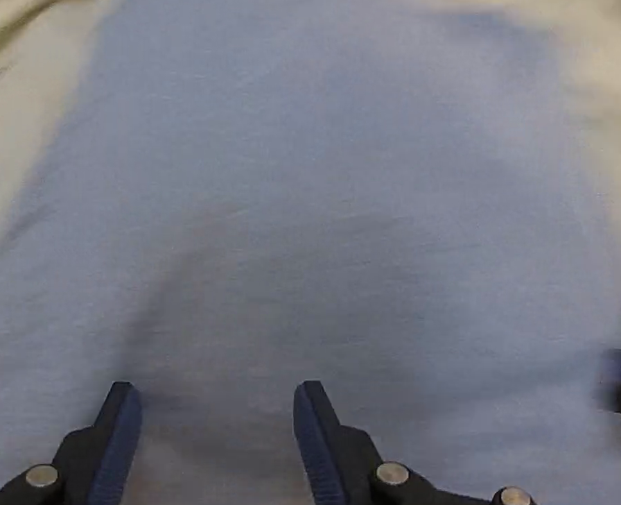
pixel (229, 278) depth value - 0.14 m
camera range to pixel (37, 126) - 0.14 m
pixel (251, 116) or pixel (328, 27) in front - pixel (251, 116)
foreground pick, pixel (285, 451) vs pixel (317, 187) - pixel (285, 451)
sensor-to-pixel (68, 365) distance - 0.12 m
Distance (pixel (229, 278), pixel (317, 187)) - 0.05 m
